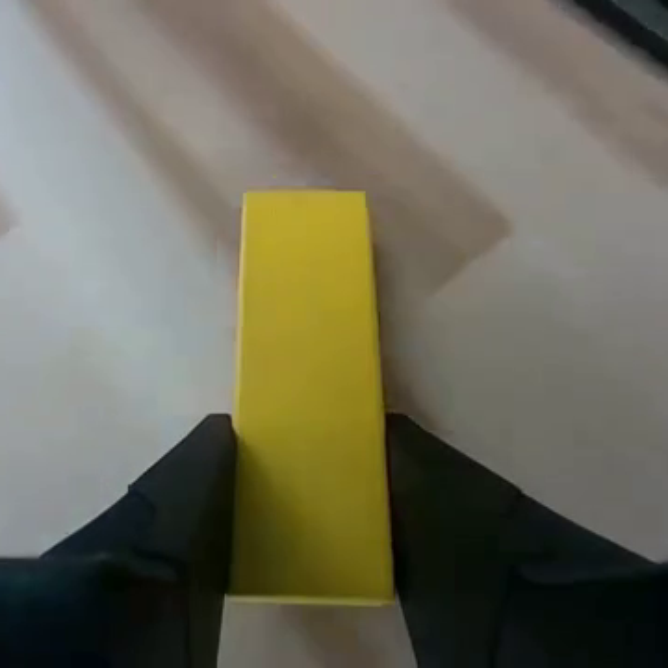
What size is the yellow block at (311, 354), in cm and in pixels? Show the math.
Real size ≈ 7.4 cm
Opposite edges: (311, 190), (311, 603)
Apparent size = 603 − 190 = 413 px
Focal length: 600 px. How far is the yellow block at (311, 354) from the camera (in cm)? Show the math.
Depth = focal length × real size / apparent size = 600 × 7.4 / 413 = 10.8 cm
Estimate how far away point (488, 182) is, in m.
0.13
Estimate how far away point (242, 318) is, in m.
0.11
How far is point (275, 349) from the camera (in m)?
0.10
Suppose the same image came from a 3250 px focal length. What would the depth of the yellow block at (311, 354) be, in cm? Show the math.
Depth = focal length × real size / apparent size = 3250 × 7.4 / 413 = 58.2 cm
